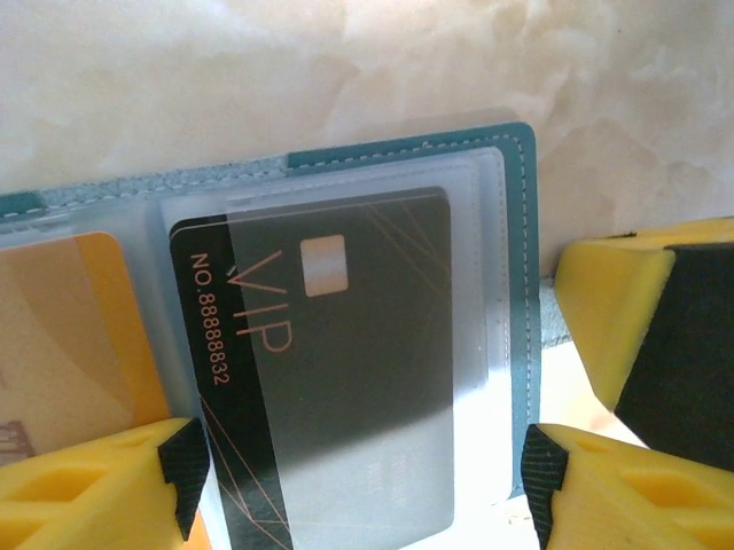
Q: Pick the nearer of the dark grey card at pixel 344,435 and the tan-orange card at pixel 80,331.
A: the tan-orange card
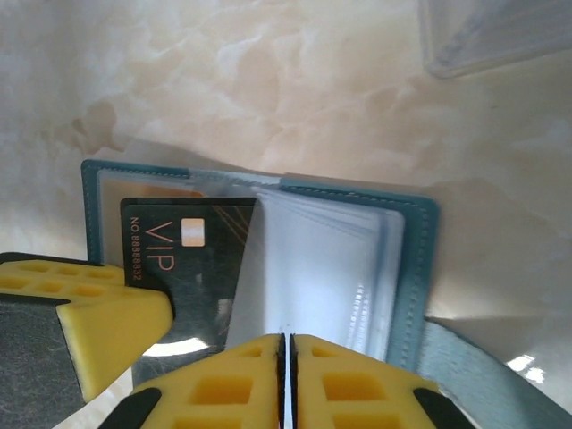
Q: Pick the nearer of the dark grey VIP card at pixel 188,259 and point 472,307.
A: point 472,307
